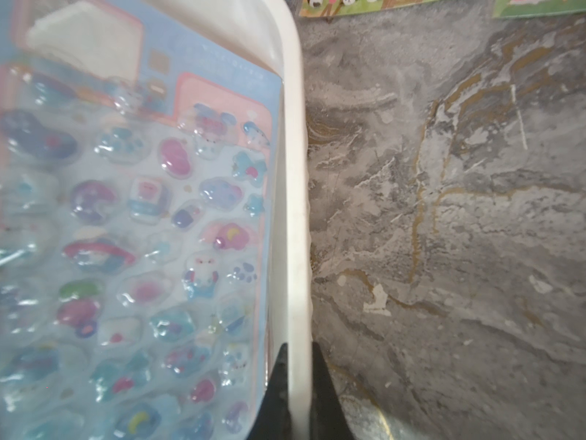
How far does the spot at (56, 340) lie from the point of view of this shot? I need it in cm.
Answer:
7.9 cm
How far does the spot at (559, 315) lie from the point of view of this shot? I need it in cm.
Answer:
8.8 cm
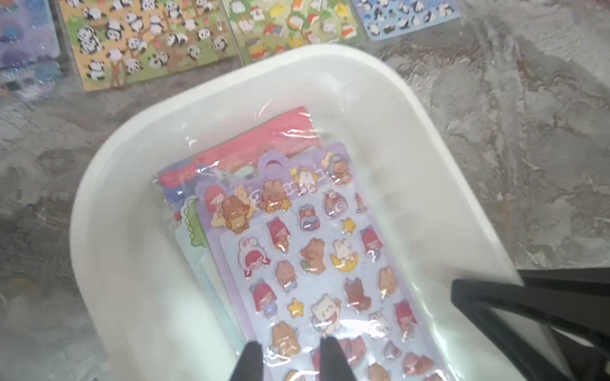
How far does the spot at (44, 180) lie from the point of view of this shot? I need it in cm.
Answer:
17.7 cm
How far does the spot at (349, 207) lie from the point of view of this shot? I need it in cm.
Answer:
18.9 cm
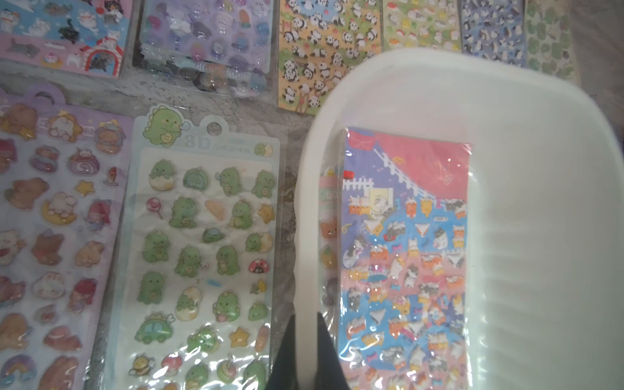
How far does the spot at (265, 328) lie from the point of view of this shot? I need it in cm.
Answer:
15.0 cm
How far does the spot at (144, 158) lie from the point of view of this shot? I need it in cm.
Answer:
14.2 cm
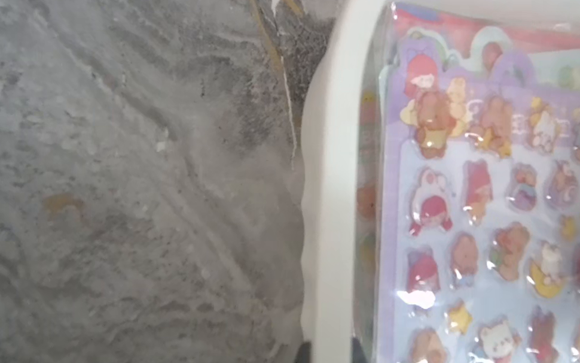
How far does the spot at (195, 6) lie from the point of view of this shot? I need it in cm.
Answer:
11.6 cm
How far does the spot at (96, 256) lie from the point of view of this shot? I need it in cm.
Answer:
11.4 cm
